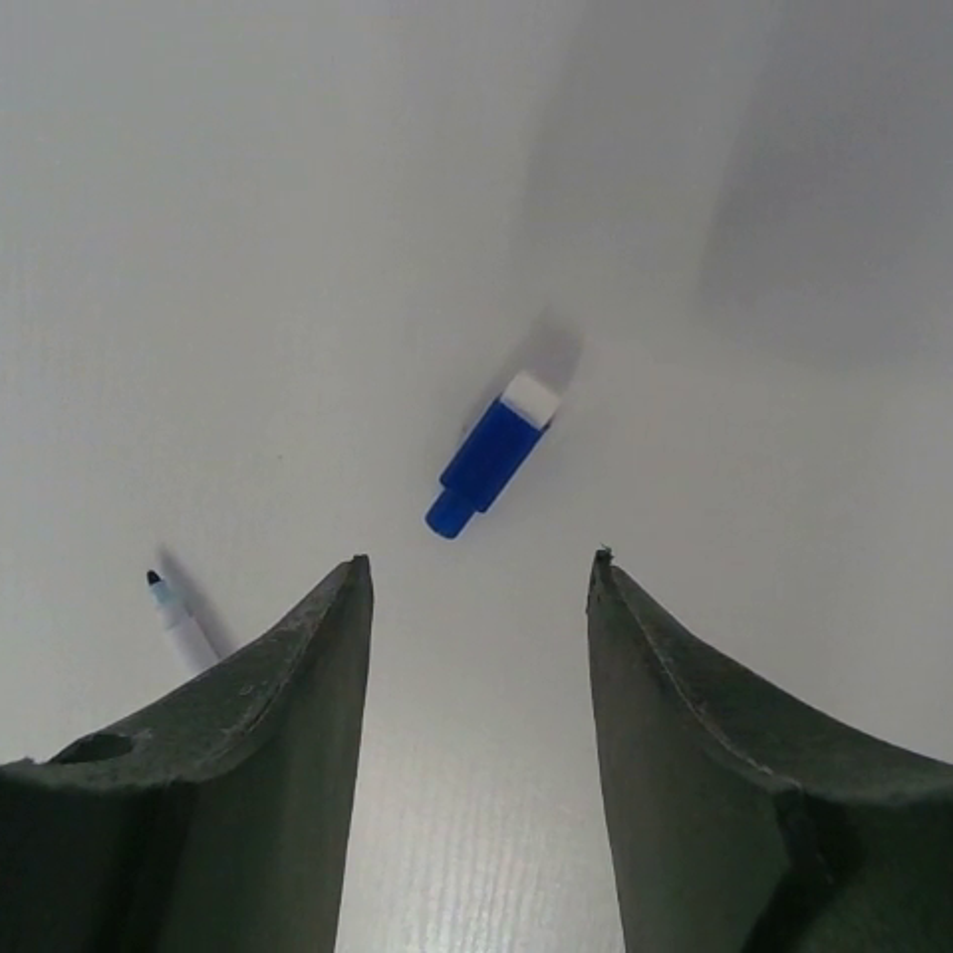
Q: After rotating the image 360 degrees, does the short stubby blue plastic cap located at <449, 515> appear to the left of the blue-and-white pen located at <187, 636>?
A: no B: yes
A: A
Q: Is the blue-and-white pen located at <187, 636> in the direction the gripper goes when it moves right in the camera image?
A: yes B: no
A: B
